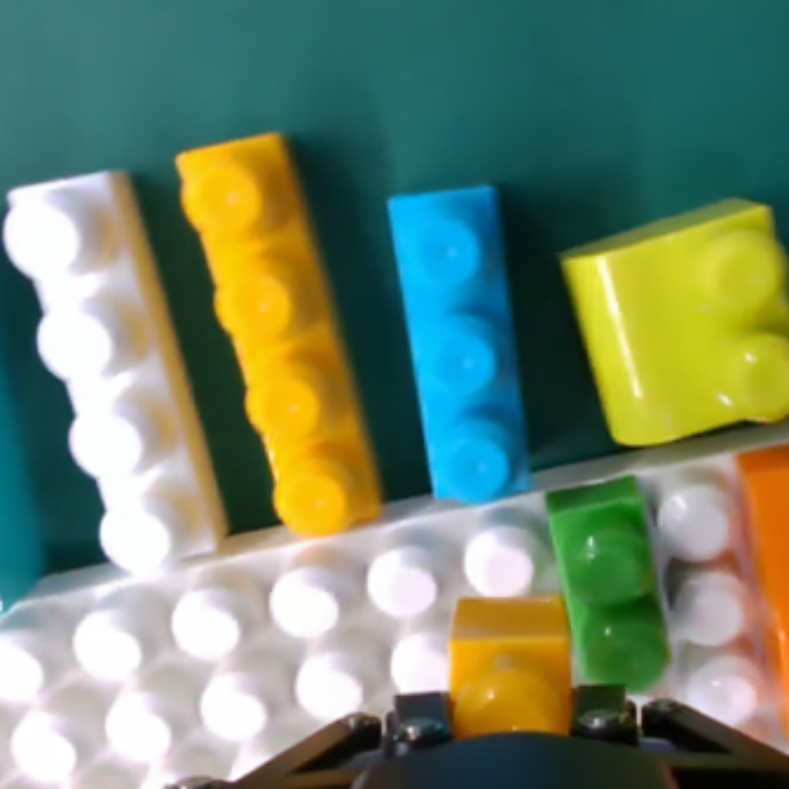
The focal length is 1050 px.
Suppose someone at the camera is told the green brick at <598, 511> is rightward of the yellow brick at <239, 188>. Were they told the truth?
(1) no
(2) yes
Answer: (2)
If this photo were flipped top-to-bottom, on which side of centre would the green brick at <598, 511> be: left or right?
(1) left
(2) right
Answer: (2)
